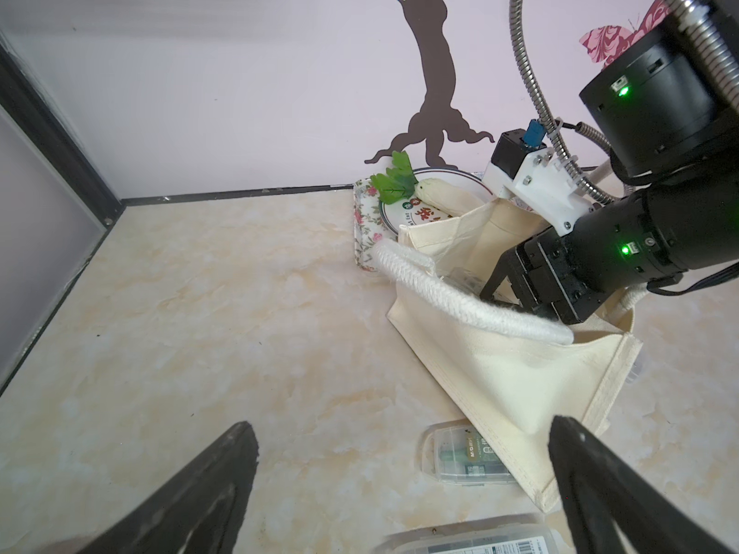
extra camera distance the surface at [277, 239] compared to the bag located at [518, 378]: 26.8 cm.
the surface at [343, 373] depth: 35.7 cm.
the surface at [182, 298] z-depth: 43.7 cm.
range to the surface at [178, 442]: 32.7 cm.
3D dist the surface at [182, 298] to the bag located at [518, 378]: 41.7 cm.
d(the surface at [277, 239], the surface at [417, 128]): 30.9 cm.
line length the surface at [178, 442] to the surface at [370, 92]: 50.8 cm.
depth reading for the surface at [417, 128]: 55.1 cm.
